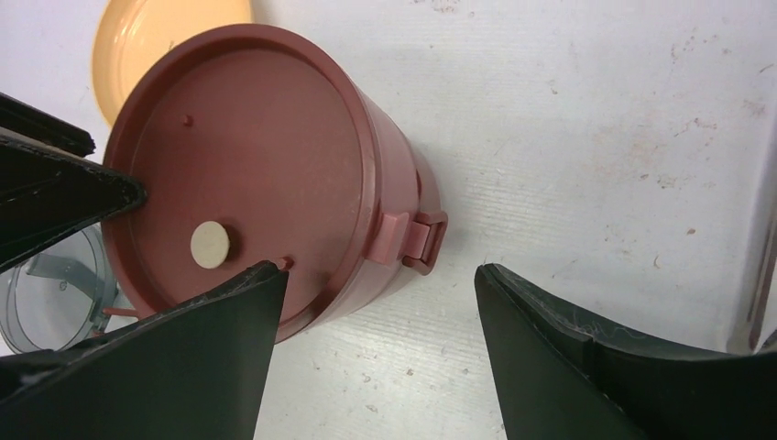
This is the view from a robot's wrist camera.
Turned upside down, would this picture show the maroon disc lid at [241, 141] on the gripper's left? no
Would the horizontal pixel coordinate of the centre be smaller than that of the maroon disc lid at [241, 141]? no
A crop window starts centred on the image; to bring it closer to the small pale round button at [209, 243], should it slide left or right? left
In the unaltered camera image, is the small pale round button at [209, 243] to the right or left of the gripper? left
